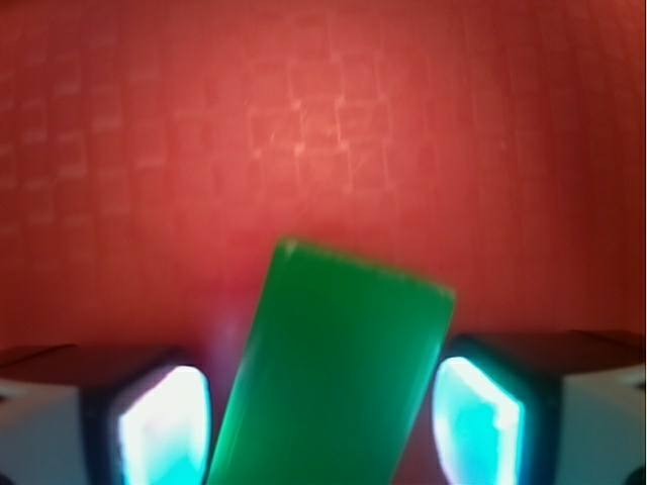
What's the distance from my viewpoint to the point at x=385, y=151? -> 7 centimetres
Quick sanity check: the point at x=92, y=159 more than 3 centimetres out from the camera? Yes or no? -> yes
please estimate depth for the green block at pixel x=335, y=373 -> 6 centimetres
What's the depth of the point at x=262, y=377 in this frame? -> 6 centimetres
